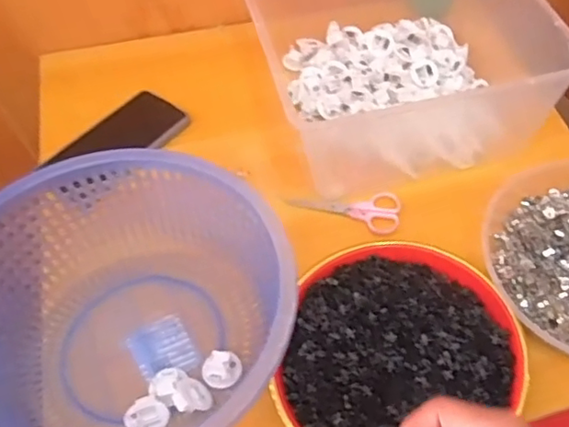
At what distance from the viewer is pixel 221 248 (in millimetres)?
544

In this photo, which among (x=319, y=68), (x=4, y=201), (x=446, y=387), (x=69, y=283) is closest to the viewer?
(x=446, y=387)

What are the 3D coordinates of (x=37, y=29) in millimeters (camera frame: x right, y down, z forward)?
(-306, -231, 790)

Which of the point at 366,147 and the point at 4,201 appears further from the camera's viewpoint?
the point at 366,147

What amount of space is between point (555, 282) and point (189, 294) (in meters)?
0.35

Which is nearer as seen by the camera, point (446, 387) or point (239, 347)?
point (446, 387)

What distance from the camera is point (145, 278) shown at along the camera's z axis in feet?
1.89

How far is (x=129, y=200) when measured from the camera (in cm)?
55.5

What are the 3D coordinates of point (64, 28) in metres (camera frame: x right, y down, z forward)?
(-0.274, -0.235, 0.794)

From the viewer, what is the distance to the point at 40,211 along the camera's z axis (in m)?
0.55

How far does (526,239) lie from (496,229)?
0.03 metres

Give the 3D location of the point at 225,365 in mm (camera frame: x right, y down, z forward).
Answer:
(-48, 131, 500)

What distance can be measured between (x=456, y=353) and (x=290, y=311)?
0.539ft

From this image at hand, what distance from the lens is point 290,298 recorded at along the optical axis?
43.9 cm

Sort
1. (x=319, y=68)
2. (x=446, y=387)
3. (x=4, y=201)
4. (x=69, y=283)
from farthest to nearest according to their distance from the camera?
(x=319, y=68)
(x=69, y=283)
(x=4, y=201)
(x=446, y=387)

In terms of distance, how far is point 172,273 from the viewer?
572 mm

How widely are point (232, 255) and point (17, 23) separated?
461 mm

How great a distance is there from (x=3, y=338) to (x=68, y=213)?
0.386 ft

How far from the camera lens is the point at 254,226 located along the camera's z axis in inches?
19.82

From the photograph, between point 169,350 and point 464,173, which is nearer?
point 169,350

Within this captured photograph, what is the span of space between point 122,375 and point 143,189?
16.6 cm

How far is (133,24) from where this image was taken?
79.5cm

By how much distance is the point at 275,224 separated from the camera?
1.549 ft
